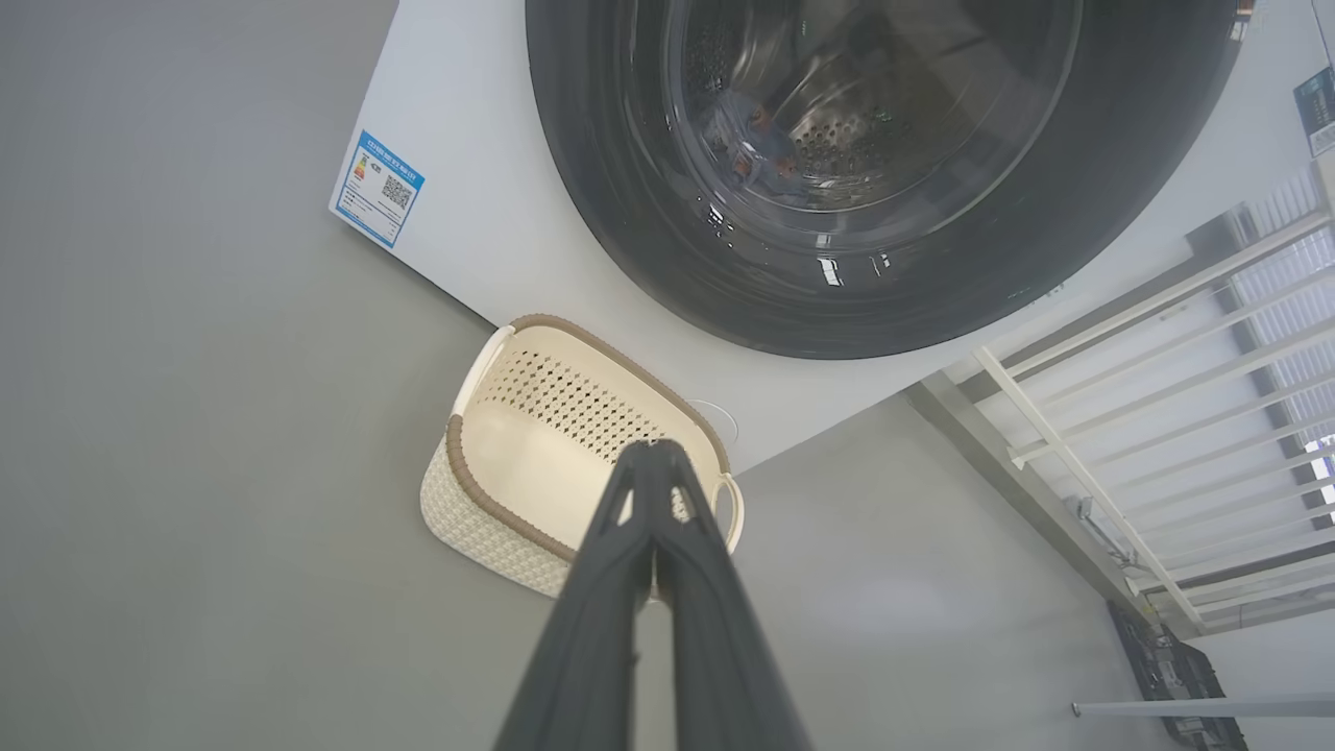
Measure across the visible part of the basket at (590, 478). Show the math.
Real size ≈ 22.4 cm
Edge pixels: (528, 586), (650, 376)
Apparent size = √((650 − 528)² + (586 − 376)²) = 243 px
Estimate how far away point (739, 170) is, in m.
0.442
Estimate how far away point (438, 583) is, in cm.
41.1
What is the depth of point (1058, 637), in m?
1.245
